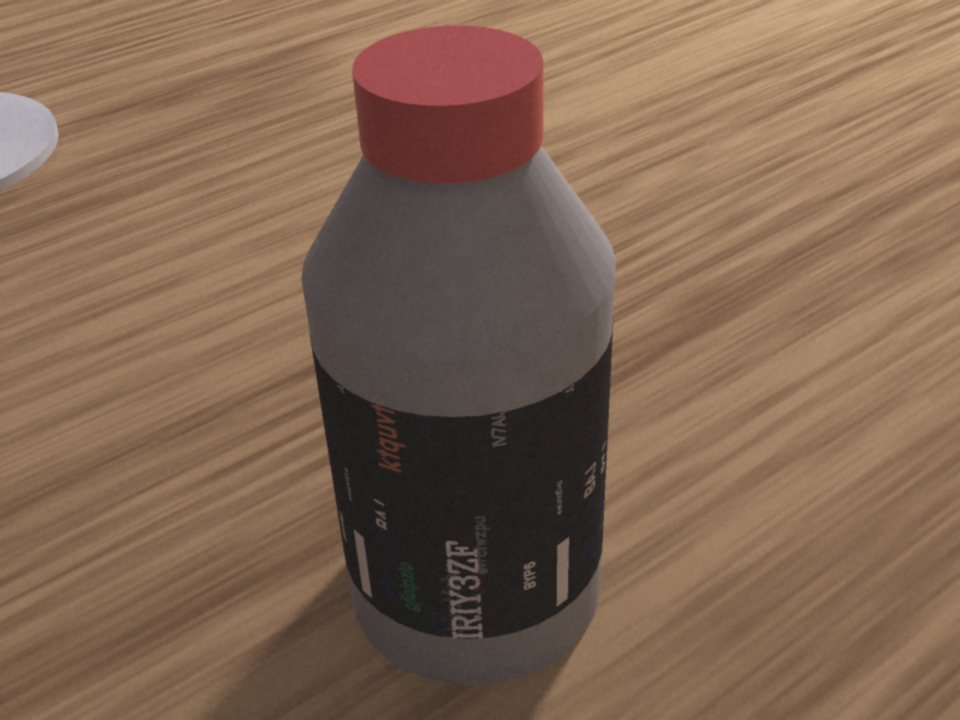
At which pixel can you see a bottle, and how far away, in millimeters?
(463, 363), 182 millimeters

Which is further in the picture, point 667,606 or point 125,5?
point 125,5

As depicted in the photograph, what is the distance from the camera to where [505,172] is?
0.178m

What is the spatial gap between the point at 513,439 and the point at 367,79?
0.063 m

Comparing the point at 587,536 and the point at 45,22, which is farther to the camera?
the point at 45,22

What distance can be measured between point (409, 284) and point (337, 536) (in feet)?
0.341

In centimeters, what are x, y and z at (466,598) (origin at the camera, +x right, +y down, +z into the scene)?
(-0.3, 4.5, 21.7)

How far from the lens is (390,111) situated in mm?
171

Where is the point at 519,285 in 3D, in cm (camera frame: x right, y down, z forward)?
(0.6, -1.2, 18.1)

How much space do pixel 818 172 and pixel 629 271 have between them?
9.1 cm

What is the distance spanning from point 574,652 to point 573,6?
35.5 cm

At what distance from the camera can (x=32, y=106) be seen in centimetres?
44.4

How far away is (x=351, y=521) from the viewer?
220 mm

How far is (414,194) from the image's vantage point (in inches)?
7.04

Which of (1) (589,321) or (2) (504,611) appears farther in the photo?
(2) (504,611)

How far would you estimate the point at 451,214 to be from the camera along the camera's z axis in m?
0.178

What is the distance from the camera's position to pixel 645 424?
0.294m

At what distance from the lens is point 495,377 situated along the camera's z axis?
0.184 meters
